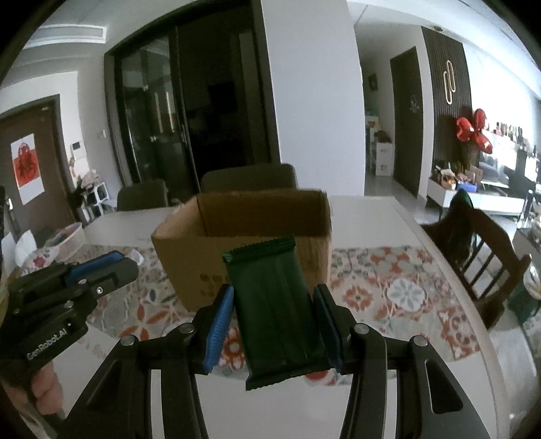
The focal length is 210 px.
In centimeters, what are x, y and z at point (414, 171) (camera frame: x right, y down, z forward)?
(193.6, -83.8, 230.2)

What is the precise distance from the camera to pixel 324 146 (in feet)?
4.192

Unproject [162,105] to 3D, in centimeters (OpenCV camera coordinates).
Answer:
(-92.6, -106.2, 131.4)

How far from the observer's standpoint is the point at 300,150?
4.305 feet

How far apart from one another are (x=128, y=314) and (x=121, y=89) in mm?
2070

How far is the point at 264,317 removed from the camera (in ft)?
0.348

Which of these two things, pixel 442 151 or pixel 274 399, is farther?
pixel 442 151

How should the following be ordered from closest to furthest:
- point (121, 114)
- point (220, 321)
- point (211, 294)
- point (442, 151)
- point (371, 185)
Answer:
1. point (220, 321)
2. point (211, 294)
3. point (121, 114)
4. point (442, 151)
5. point (371, 185)

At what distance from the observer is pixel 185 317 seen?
1.010ft

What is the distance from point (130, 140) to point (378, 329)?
2.166 m

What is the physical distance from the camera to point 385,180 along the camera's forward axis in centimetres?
299.8

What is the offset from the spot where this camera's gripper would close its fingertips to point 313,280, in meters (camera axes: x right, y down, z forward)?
(0.043, 0.017, 0.096)

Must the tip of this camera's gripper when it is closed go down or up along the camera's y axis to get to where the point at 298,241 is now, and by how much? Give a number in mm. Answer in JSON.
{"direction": "up", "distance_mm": 28}

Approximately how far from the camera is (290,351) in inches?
3.69

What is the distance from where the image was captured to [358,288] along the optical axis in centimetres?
32.5

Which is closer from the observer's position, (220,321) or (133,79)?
(220,321)

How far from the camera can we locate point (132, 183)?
66.27 inches

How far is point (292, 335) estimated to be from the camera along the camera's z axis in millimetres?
98

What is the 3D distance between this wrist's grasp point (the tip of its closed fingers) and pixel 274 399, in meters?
0.169

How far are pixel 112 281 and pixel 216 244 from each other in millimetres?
127

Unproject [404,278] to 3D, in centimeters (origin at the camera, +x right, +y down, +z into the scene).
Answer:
(24.2, 8.4, 32.4)

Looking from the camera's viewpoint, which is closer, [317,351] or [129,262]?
[317,351]

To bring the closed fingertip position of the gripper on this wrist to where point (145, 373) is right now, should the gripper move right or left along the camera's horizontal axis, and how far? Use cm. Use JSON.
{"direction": "left", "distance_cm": 5.1}

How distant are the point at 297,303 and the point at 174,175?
6.058 feet

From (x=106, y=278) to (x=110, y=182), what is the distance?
7.346 feet

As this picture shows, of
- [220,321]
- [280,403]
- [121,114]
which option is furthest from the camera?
[121,114]

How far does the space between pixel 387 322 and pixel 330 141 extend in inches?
49.58
